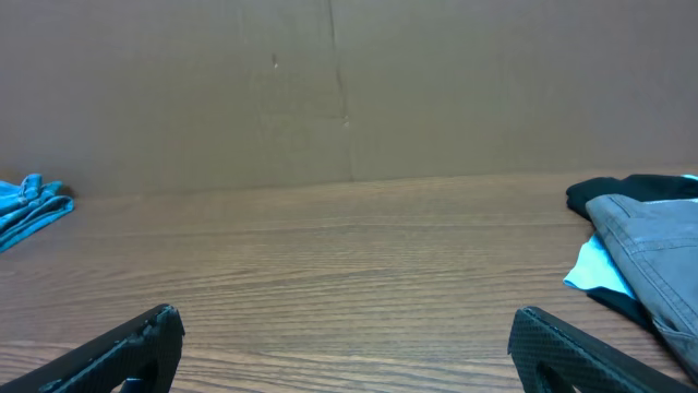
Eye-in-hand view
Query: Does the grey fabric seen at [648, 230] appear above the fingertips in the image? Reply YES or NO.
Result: YES.
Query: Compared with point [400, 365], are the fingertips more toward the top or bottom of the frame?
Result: The fingertips are closer to the top edge than point [400, 365].
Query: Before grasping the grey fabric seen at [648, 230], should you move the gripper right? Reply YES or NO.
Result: YES.
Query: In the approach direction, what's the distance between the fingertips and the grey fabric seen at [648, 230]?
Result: 21.9 cm from the fingertips.
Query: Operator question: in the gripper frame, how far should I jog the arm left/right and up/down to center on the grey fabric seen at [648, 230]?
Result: Move 28.6 cm right and 9.8 cm down.
